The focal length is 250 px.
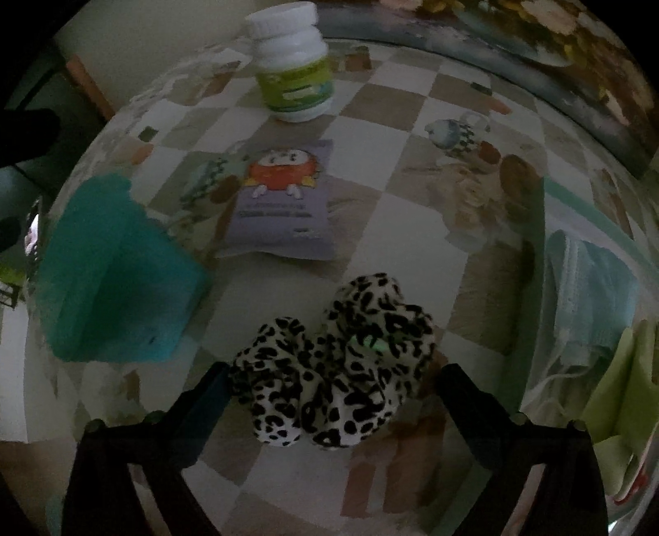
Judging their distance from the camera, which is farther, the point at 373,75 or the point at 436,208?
the point at 373,75

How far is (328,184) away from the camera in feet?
0.497

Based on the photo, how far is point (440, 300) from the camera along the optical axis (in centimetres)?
12.5

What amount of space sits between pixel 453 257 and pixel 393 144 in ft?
0.305

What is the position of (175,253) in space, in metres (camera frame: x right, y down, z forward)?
(-0.077, -0.018, 0.105)

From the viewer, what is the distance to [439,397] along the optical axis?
0.367ft

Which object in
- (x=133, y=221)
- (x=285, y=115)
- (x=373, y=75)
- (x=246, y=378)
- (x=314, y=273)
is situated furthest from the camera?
(x=373, y=75)

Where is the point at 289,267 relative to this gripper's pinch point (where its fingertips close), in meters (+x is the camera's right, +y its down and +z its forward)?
(-0.026, -0.049, 0.010)

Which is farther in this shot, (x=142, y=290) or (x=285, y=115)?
(x=285, y=115)

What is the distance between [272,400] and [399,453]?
0.235ft

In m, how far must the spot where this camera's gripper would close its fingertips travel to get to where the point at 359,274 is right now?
0.046

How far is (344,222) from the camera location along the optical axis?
0.468 feet

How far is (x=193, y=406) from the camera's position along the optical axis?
0.074m

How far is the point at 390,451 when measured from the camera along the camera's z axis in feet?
0.351

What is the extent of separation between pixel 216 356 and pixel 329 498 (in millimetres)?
102

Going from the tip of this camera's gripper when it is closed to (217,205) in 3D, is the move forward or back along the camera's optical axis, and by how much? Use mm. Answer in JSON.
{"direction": "forward", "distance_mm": 29}

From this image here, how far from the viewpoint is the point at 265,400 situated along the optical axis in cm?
8.9

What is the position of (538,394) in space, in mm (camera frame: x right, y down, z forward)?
(109, 55, 93)

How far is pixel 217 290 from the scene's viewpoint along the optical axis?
14.0 cm

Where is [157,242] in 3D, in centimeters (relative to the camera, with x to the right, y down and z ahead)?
(-7.8, -2.1, 9.0)

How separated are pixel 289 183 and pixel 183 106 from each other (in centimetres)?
23.3

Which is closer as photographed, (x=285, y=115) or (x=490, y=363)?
(x=490, y=363)

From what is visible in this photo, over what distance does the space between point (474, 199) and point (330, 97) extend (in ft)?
0.453

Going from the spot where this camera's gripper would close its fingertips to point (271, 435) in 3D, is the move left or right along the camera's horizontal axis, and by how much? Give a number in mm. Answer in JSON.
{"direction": "left", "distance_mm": 27}

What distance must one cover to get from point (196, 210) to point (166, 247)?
3.00 inches

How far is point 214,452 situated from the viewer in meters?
0.113

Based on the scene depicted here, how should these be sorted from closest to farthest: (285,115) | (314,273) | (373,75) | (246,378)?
1. (246,378)
2. (314,273)
3. (285,115)
4. (373,75)
